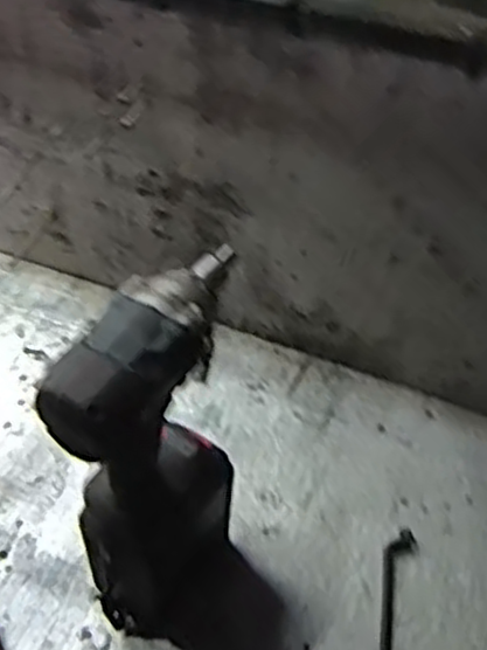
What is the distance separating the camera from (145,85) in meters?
0.719

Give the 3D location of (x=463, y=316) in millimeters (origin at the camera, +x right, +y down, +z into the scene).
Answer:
(196, -9, 790)

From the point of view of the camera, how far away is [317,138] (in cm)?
70.6

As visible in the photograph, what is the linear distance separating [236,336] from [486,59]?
0.415 metres

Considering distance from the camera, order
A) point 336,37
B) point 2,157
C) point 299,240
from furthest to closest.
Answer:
point 2,157 → point 299,240 → point 336,37

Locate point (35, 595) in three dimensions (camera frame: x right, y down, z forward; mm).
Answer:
(-181, 234, 723)

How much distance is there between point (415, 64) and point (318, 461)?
38.7 cm

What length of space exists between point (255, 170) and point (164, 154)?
88 mm

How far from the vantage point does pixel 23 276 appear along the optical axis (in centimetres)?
96.2

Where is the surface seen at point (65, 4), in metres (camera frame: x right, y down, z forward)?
(-0.149, -0.270, 0.682)

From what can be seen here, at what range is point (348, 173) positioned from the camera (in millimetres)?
720

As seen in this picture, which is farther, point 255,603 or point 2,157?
point 2,157

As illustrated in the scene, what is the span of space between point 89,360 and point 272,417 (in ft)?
1.355

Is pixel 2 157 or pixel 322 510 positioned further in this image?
pixel 2 157

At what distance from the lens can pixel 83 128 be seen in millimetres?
777

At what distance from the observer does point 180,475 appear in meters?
0.612

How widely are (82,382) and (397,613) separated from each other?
408mm

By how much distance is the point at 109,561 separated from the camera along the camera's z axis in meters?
0.630

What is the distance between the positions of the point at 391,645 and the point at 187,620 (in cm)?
16.8

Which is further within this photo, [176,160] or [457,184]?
[176,160]

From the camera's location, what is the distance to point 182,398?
0.866m

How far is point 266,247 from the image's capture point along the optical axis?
81.8 cm

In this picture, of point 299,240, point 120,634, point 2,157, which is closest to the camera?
point 120,634
